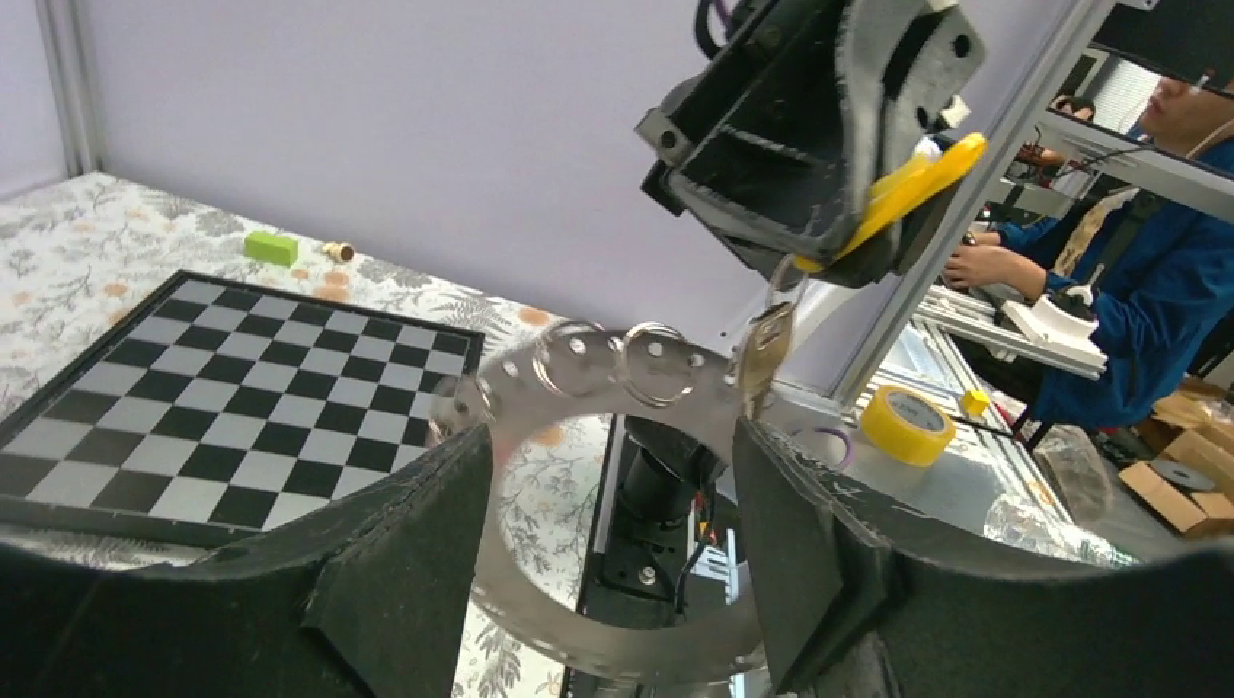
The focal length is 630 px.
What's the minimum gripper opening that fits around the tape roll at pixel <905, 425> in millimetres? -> 102 millimeters
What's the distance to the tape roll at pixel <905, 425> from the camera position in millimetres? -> 766 millimeters
